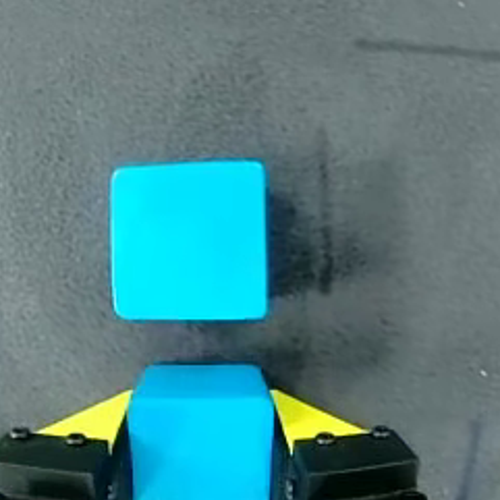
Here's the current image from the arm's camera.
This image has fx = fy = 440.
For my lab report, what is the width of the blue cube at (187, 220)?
Approximately 2.9 centimeters.
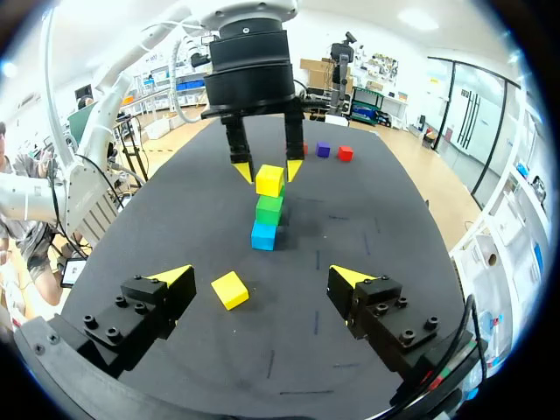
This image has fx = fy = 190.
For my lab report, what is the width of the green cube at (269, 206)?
Approximately 3.1 centimeters.
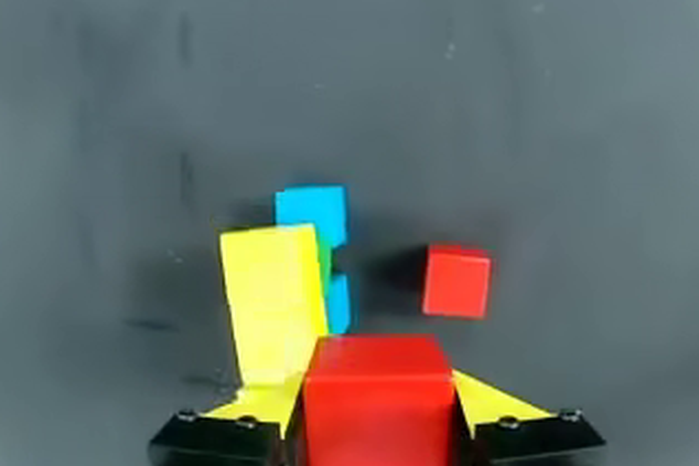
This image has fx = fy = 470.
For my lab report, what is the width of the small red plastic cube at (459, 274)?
Approximately 3.1 centimeters.
